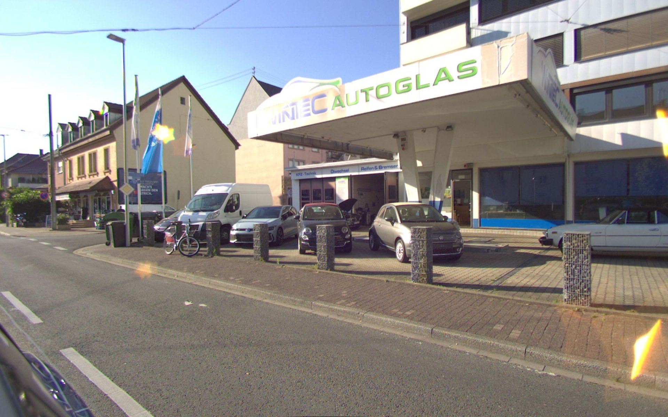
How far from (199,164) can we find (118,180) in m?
7.25

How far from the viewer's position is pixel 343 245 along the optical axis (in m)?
10.1

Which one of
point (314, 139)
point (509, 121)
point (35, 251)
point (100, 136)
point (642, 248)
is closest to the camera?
point (642, 248)

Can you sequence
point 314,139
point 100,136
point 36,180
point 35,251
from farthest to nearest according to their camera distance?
point 36,180 > point 100,136 > point 35,251 > point 314,139

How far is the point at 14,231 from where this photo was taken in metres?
29.0

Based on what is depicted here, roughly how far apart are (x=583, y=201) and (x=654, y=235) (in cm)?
676

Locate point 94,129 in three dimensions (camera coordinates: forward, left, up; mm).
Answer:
(30752, 20741, 6702)

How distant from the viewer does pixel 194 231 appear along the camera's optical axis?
1101cm

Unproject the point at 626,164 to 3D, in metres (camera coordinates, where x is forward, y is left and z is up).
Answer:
(13.03, -11.15, 1.54)

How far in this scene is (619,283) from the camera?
19.6 feet

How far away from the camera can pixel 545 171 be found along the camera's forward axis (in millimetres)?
14732

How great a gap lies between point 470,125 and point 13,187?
238ft

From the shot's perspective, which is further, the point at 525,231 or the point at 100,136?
the point at 100,136

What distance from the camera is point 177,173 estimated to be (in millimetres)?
31248

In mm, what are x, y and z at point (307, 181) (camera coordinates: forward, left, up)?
(24641, 1541, 1782)

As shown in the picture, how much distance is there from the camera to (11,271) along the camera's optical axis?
9325mm

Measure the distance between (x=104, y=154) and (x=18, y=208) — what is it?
41.9ft

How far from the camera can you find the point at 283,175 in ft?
135

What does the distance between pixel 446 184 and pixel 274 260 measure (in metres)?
6.25

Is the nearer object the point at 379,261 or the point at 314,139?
the point at 379,261

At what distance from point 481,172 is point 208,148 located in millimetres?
25780

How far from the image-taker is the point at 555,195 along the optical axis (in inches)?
573

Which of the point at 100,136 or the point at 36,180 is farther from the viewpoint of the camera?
the point at 36,180
